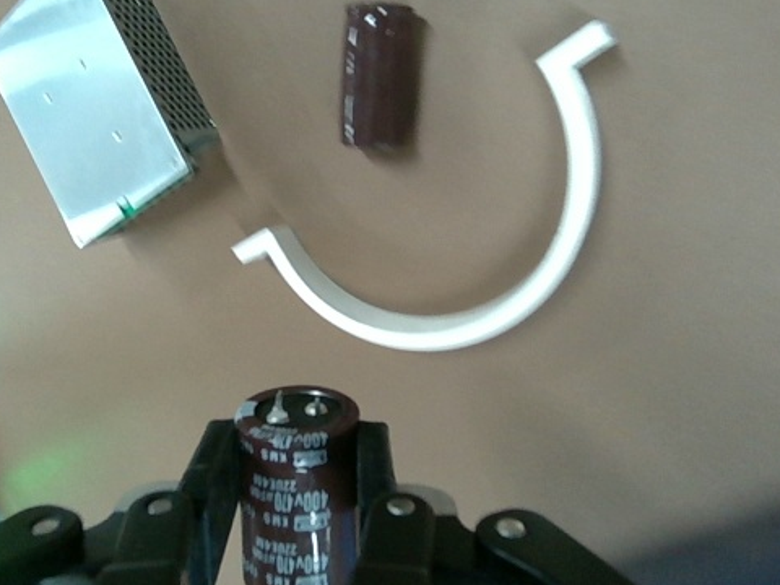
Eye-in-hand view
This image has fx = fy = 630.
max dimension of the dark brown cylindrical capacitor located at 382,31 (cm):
6.1
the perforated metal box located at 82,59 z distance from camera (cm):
32.5
